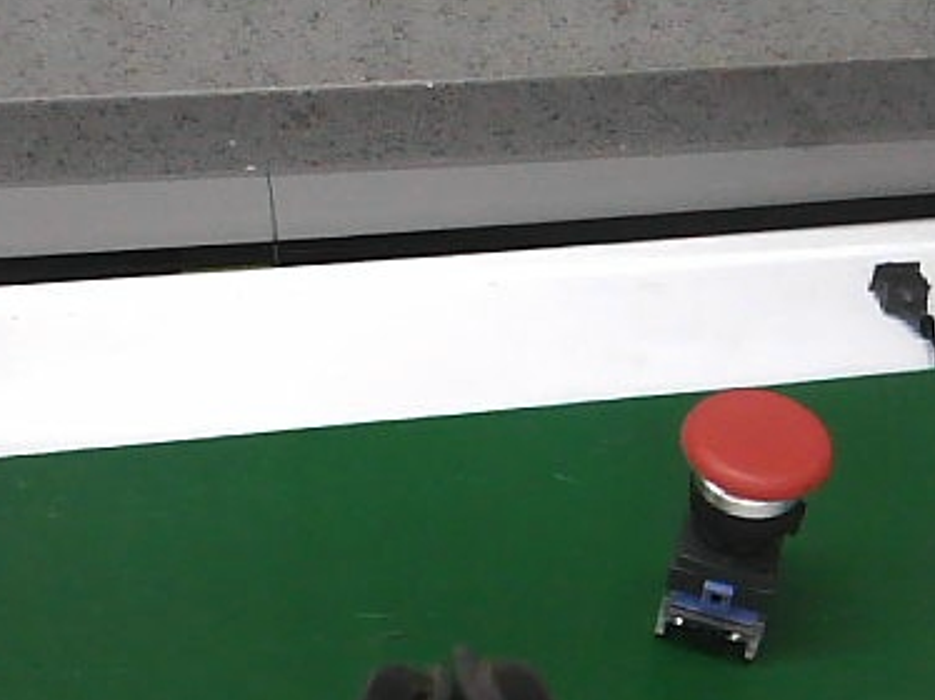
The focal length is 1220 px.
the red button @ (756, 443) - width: 0.037 meters
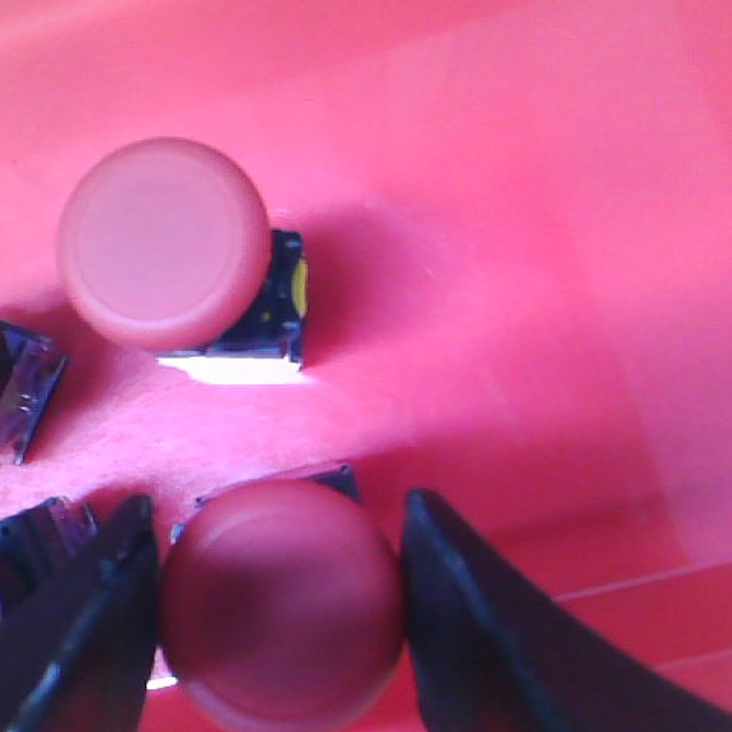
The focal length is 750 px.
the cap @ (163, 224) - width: 0.038 meters
